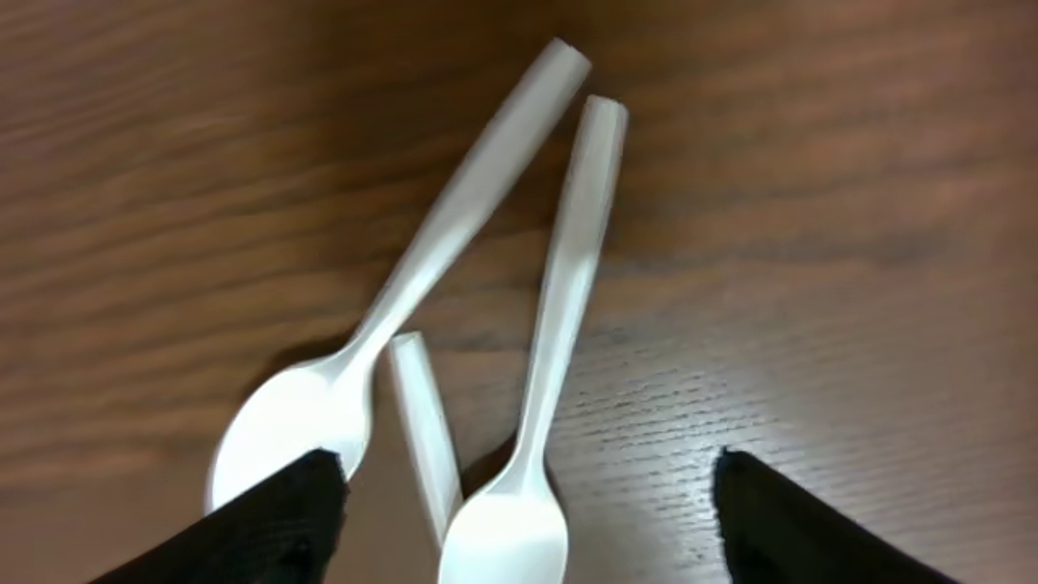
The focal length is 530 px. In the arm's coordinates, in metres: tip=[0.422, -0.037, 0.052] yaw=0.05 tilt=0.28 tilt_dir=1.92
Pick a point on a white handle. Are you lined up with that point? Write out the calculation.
White handle: at (586, 203)
Where the gripper would land: (534, 374)
Gap right in the picture ~ 0.012 m
Gap up in the picture ~ 0.048 m
Picture right, in the arm's axes = (cos(yaw), sin(yaw)) = (cos(0.05), sin(0.05)) = (0.999, 0.050)
Picture up, in the arm's axes = (-sin(yaw), cos(yaw)) = (-0.050, 0.999)
Move = gap right * picture right + gap up * picture up = 0.012 * (0.999, 0.050) + 0.048 * (-0.050, 0.999) = (0.010, 0.049) m
New position = tip + move = (0.422, -0.037) + (0.010, 0.049) = (0.432, 0.012) m
Distance to move = sqrt(0.010**2 + 0.049**2) = 0.050 m
Lined up (within 0.02 m)? 0.050 >= 0.02, so no
